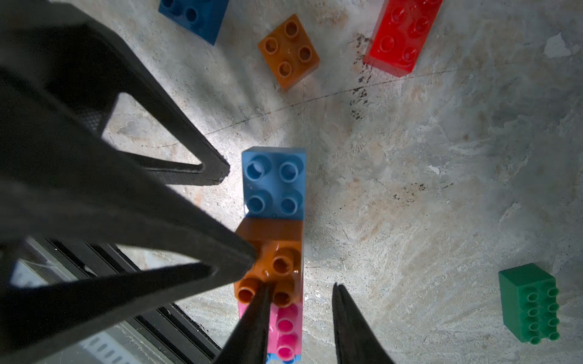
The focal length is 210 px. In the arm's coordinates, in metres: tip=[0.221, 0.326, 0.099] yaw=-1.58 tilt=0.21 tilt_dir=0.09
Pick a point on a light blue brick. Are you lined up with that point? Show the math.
Light blue brick: pixel (273, 182)
Where the gripper would land: (296, 296)
Error right in the picture ~ -0.011 m
Error up in the picture ~ 0.047 m
Picture right, in the arm's axes = (cos(yaw), sin(yaw)) = (cos(-1.58), sin(-1.58)) = (-0.009, -1.000)
Picture up, in the arm's axes = (-sin(yaw), cos(yaw)) = (1.000, -0.009)
Move = error right * picture right + error up * picture up = -0.011 * (-0.009, -1.000) + 0.047 * (1.000, -0.009) = (0.047, 0.011) m
Target = tip + move = (0.221, 0.326) + (0.047, 0.011) = (0.268, 0.337) m
Length of the move = sqrt(0.047**2 + 0.011**2) = 0.048 m
Lined up (within 0.02 m)? 0.048 >= 0.02, so no
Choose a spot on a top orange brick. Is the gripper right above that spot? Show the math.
Top orange brick: pixel (277, 248)
Where the gripper would land: (296, 296)
Error right in the picture ~ -0.008 m
Error up in the picture ~ 0.025 m
Picture right, in the arm's axes = (cos(yaw), sin(yaw)) = (cos(-1.58), sin(-1.58)) = (-0.009, -1.000)
Picture up, in the arm's axes = (-sin(yaw), cos(yaw)) = (1.000, -0.009)
Move = error right * picture right + error up * picture up = -0.008 * (-0.009, -1.000) + 0.025 * (1.000, -0.009) = (0.025, 0.008) m
Target = tip + move = (0.221, 0.326) + (0.025, 0.008) = (0.246, 0.334) m
Length of the move = sqrt(0.025**2 + 0.008**2) = 0.026 m
Lined up (within 0.02 m)? 0.026 >= 0.02, so no
